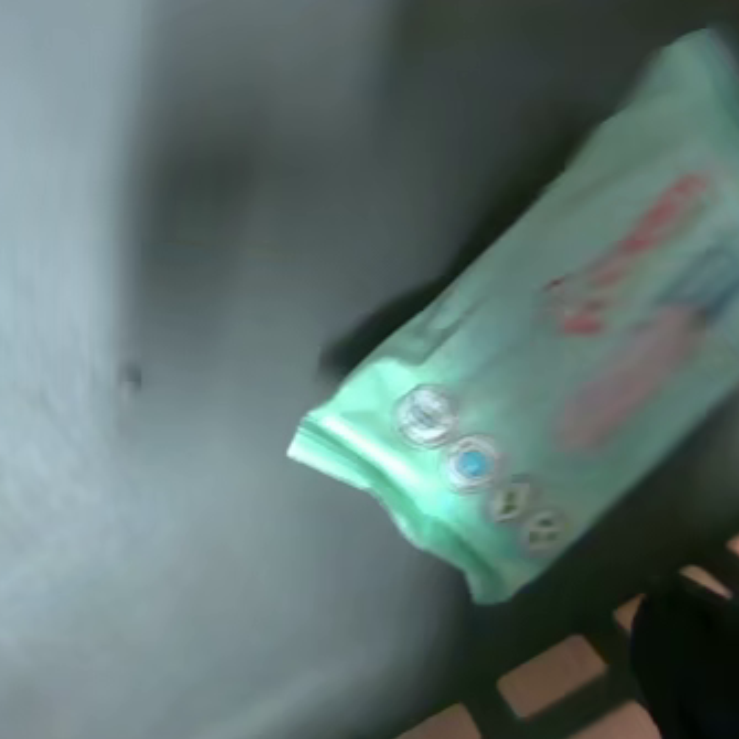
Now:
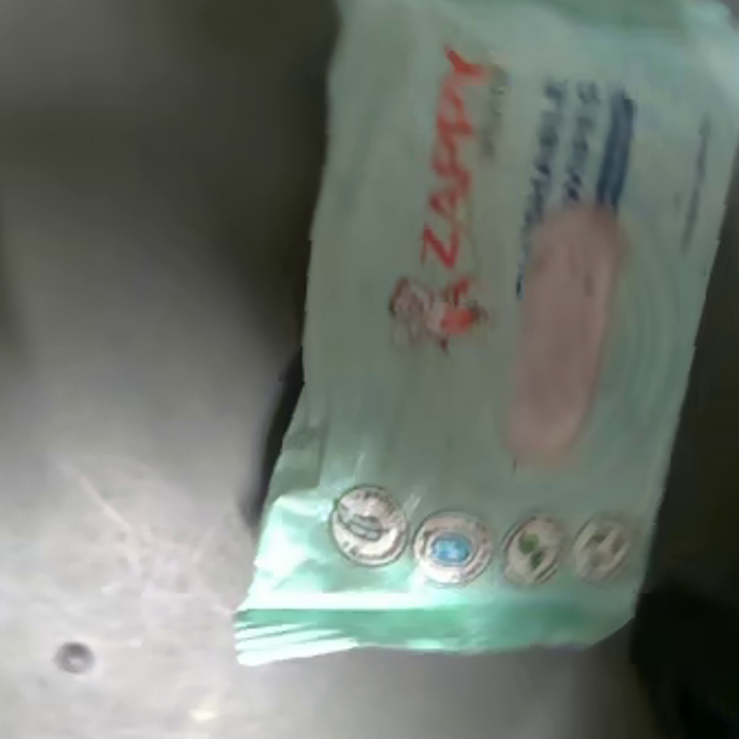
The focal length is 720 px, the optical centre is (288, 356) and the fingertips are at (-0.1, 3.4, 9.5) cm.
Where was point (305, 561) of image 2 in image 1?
[369, 411]
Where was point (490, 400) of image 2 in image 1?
[562, 387]
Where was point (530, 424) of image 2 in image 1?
[569, 420]
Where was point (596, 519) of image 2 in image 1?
[554, 510]
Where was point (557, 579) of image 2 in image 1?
[507, 531]
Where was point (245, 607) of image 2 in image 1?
[312, 416]
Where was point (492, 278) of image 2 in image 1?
[617, 313]
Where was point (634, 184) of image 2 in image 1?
[721, 323]
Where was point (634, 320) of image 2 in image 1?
[664, 402]
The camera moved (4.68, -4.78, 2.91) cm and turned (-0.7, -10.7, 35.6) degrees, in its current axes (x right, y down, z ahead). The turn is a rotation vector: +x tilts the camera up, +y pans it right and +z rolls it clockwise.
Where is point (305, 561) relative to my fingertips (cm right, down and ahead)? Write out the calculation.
Match in image 1: (369, 411)
Lens distortion: small
Without the rotation = (369, 411) rotated by (0.7, 10.7, -35.6) degrees = (516, 303)
Disparity in y = 303 − 561 = -258 px
Pixels from centre = 303 − 356 = -53 px
Depth = (focal length × move down − pixels from centre × move ahead) / disparity = (720 × (-4.78) − (-53) × 2.91) / (-258) = (-3441.6 − (-154.23)) / (-258) = -3287.37 / (-258) = 12.7 cm
Right of the camera = (x − centre x) × depth / focal length = (305 − 288) × 12.7 / 720 = 0.3 cm
Down from the camera = (y − centre y) × depth / focal length = (561 − 356) × 12.7 / 720 = 3.6 cm
From the fingertips = (right, down, depth) − fingertips = (0.3, 3.6, 12.7) − (-0.1, 3.4, 9.5) = (0.4, 0.2, 3.2) cm
Is that point where the fingertips would close? no
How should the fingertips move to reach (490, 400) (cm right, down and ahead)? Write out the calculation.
Match in image 1: (562, 387)
Lens distortion: small
Without the rotation = (562, 387) rotated by (0.7, 10.7, -35.6) degrees = (681, 157)
Disparity in y = 157 − 400 = -243 px
Pixels from centre = 157 − 356 = -199 px
Depth = (focal length × move down − pixels from centre × move ahead) / disparity = (720 × (-4.78) − (-199) × 2.91) / (-243) = (-3441.6 − (-579.09)) / (-243) = -2862.51 / (-243) = 11.8 cm
Right of the camera = (x − centre x) × depth / focal length = (490 − 288) × 11.8 / 720 = 3.3 cm
Down from the camera = (y − centre y) × depth / focal length = (400 − 356) × 11.8 / 720 = 0.7 cm
From the fingertips = (right, down, depth) − fingertips = (3.3, 0.7, 11.8) − (-0.1, 3.4, 9.5) = (3.4, -2.7, 2.3) cm
Is that point where the fingertips would close? no
